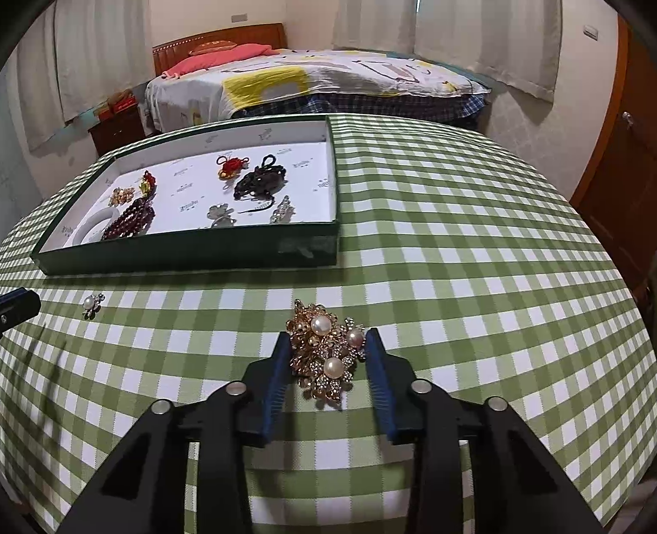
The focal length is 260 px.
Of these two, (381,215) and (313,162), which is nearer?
(381,215)

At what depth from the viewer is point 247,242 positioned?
141 mm

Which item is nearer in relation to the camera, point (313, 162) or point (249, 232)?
point (249, 232)

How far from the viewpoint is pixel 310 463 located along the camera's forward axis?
0.290 feet

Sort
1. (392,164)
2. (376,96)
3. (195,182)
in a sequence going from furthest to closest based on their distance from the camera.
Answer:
(376,96) > (392,164) > (195,182)

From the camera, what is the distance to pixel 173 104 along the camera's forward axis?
761 mm

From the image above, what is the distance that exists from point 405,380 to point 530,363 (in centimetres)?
10.2

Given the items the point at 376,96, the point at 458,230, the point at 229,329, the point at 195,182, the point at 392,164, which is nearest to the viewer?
the point at 229,329

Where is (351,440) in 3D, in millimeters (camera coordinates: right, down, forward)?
(10, 76, 96)

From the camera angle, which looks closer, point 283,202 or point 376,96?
point 283,202

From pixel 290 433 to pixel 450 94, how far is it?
1.286 meters

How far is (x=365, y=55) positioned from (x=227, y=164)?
4.993 ft

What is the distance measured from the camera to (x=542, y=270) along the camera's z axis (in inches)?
6.35

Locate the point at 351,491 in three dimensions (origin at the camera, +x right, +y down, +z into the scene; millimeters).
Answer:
(10, 95, 79)

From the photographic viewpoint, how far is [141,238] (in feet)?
0.431

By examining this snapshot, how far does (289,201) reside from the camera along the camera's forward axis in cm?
19.0

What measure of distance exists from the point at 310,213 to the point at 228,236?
0.075 meters

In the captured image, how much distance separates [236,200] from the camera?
20.9 cm

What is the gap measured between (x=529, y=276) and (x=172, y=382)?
9.82 inches

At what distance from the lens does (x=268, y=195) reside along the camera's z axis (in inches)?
8.32

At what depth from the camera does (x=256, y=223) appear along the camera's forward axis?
0.189 m

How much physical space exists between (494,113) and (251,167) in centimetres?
158.0

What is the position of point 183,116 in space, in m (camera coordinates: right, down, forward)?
(-0.514, -0.541, 0.703)
